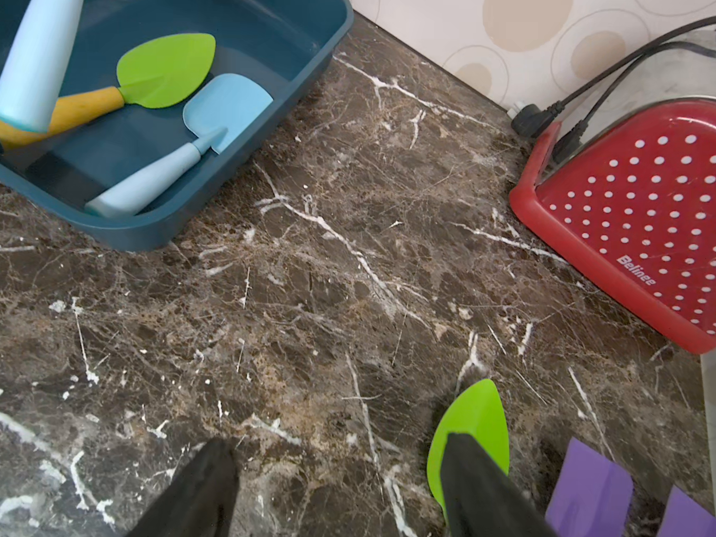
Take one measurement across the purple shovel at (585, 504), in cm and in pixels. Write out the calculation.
Real span ≈ 6.8 cm
Opposite edges: (552, 493), (626, 518)
Span in pixels = √((626 - 552)² + (518 - 493)²) = 78 px
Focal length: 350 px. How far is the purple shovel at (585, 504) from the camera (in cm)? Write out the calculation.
Depth = focal length × real span / span in pixels = 350 × 6.8 / 78 = 30.5 cm
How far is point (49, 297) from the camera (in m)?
0.259
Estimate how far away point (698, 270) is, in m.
0.342
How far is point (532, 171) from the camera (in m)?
0.419
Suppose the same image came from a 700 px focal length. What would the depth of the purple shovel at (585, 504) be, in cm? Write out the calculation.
Depth = focal length × real span / span in pixels = 700 × 6.8 / 78 = 61.0 cm
